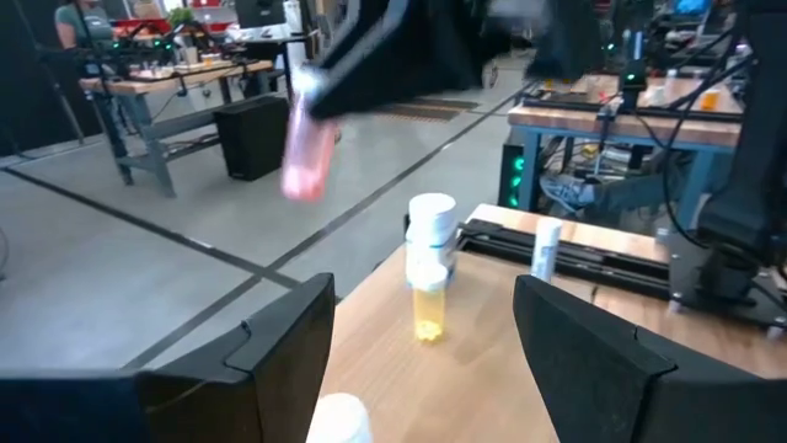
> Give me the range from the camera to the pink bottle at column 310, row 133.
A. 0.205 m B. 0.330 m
A
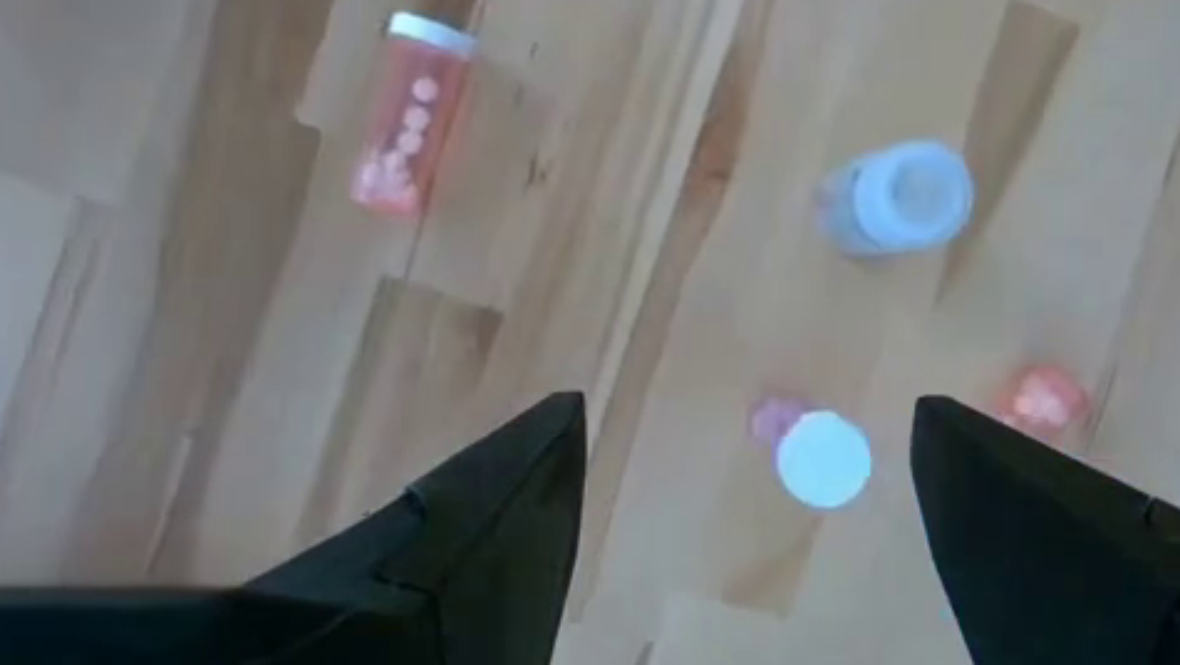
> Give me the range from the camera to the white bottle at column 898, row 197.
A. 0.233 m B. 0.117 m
A
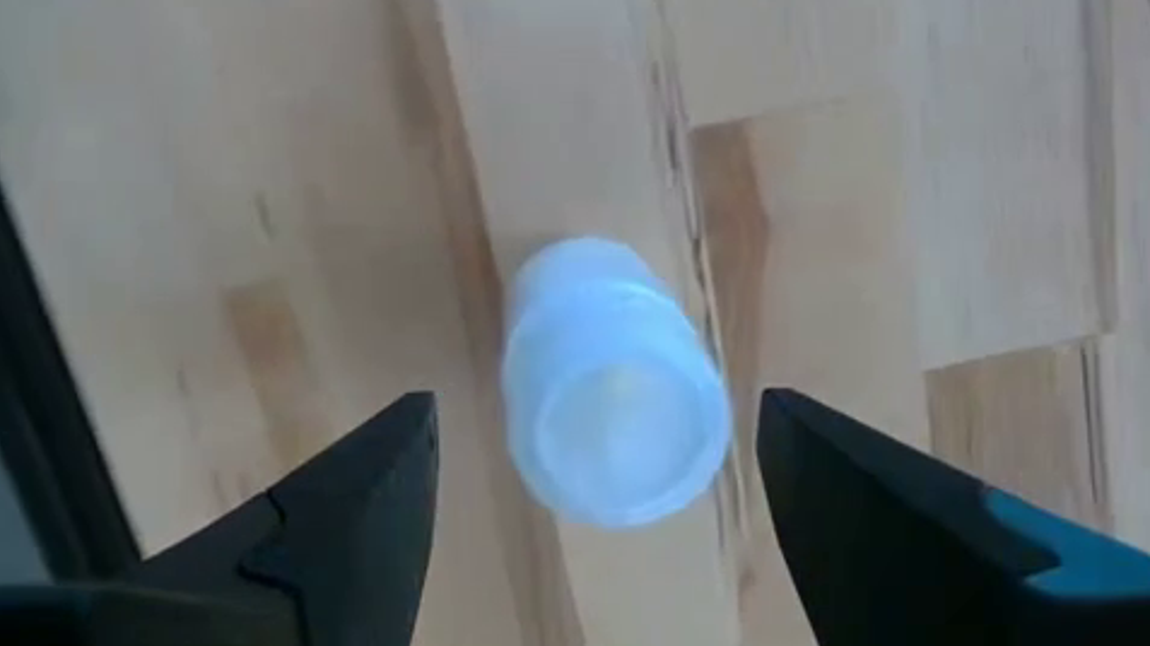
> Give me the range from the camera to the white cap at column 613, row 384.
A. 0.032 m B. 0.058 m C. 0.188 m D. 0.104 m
D
